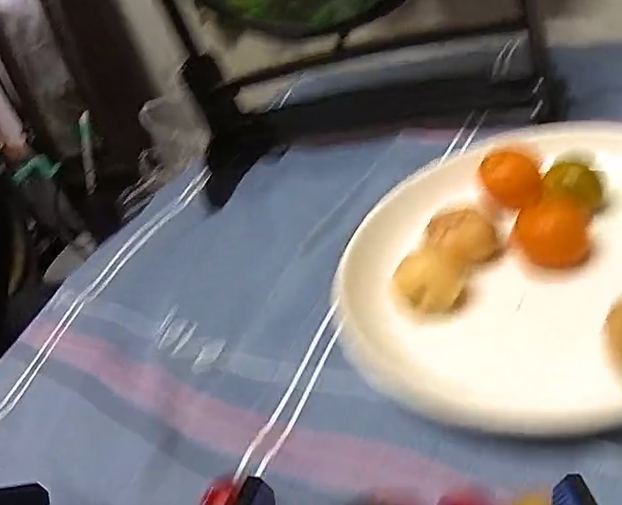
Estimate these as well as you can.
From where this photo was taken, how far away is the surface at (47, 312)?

about 54.0 centimeters

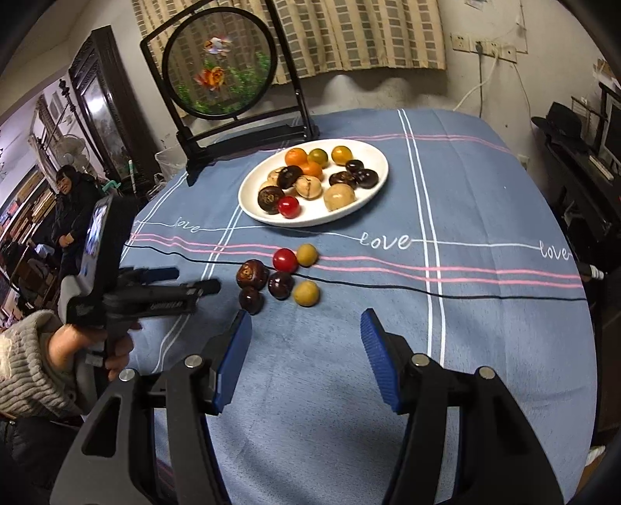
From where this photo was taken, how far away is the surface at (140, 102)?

about 110.5 centimeters

